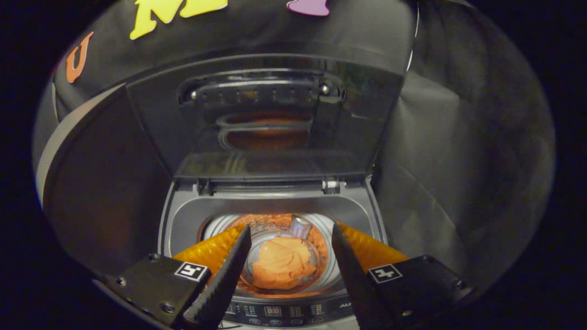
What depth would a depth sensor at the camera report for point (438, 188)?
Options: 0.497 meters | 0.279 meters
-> 0.497 meters
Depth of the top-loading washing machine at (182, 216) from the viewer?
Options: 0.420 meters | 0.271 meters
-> 0.271 meters
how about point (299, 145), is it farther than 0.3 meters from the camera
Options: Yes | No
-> No
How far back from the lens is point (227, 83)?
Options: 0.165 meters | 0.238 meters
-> 0.165 meters
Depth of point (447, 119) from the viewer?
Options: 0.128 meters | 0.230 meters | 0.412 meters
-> 0.412 meters
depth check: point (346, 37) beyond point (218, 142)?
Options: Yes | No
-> Yes
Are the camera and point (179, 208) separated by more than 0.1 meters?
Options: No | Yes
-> Yes
